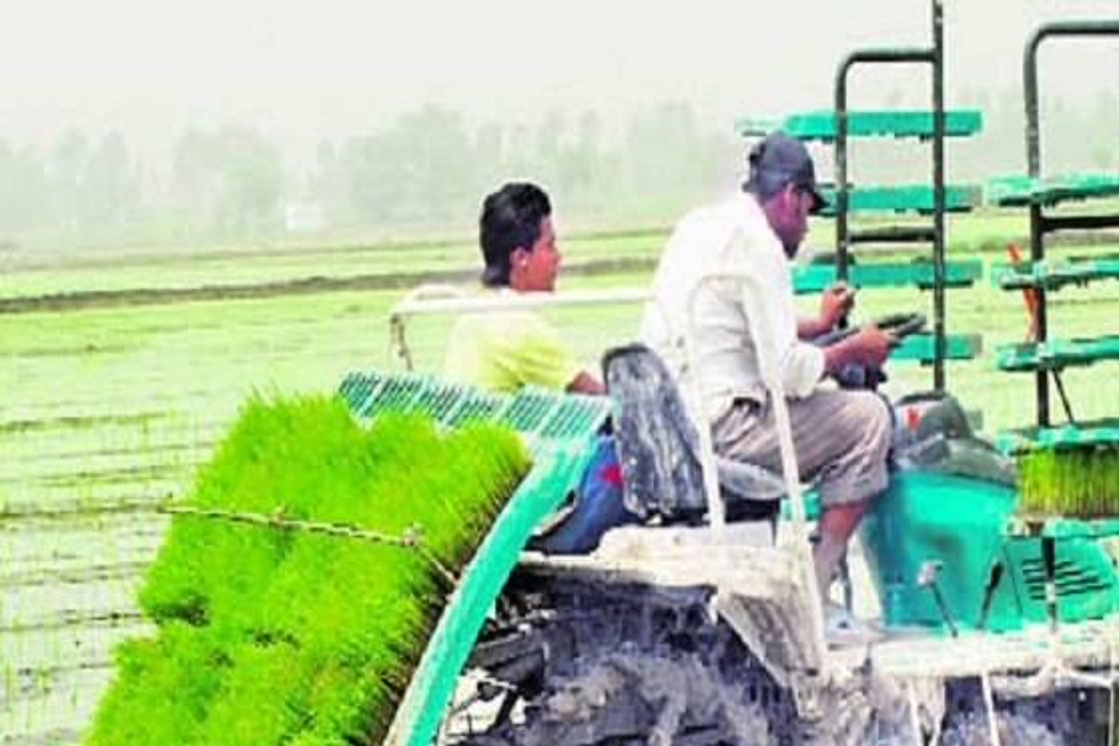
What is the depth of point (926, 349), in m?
9.586
